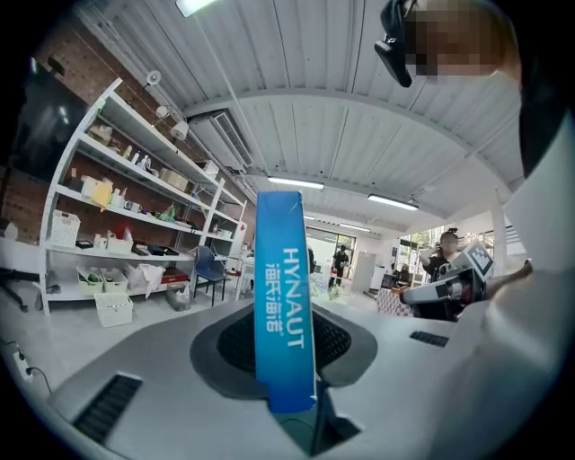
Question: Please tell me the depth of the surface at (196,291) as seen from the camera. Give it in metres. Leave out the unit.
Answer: 1.94

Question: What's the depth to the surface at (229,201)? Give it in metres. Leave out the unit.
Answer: 2.93

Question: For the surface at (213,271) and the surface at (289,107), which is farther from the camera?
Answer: surface at (213,271)

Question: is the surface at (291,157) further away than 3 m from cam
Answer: No

